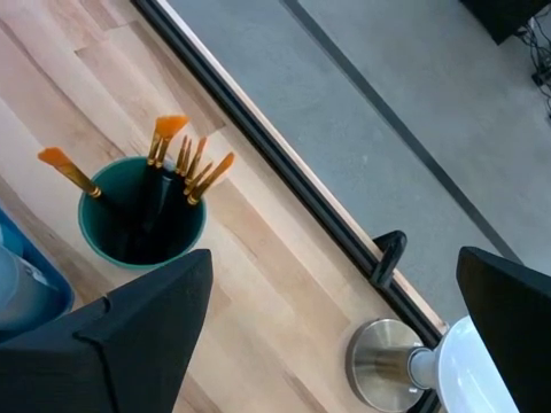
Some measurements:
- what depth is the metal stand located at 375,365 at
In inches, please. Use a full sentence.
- The metal stand located at 375,365 sits 16 in from the camera.
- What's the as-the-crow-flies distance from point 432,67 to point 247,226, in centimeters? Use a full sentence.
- Point 432,67 and point 247,226 sit about 194 cm from each other.
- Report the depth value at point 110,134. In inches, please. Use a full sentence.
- The camera is separated from point 110,134 by 17 in.
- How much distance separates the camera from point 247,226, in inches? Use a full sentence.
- Along the camera's viewing axis, point 247,226 is 17 in out.
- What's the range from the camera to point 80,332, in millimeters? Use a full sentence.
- The estimated depth of point 80,332 from the camera is 65 mm.
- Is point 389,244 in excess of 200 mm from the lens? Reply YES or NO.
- YES
